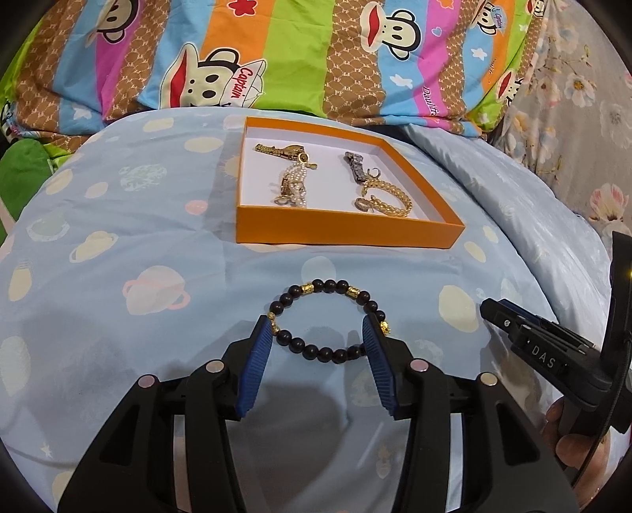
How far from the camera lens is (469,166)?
0.390 metres

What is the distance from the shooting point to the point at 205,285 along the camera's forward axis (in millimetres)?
137

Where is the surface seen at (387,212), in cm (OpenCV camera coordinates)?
(7.2, -4.4, 23.5)

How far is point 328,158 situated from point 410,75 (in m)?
0.476

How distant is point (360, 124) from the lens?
0.474 metres

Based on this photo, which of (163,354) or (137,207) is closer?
(163,354)

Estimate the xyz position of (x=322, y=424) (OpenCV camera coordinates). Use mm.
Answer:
(3, 83, 100)

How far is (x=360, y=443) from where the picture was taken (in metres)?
0.095

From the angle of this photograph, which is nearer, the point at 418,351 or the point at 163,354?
the point at 163,354

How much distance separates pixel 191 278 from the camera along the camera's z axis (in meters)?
0.137

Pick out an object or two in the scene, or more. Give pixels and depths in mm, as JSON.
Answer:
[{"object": "orange box", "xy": [344, 233], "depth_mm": 178}, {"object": "striped monkey-print quilt", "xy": [277, 59], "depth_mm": 383}]

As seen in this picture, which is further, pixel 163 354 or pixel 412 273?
pixel 412 273

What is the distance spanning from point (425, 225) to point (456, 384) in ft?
0.492

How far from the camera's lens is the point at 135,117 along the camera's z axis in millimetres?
294

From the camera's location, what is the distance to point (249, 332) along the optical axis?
0.125 meters

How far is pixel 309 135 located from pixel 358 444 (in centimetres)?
34.1

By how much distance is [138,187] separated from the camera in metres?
0.179

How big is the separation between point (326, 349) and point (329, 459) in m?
0.062
